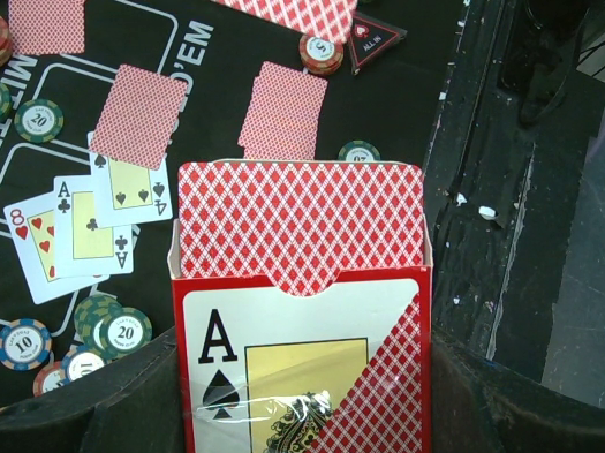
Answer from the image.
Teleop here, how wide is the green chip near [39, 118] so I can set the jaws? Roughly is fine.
39mm
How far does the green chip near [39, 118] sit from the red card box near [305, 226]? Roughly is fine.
380mm
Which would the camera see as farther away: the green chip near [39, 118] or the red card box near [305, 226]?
the green chip
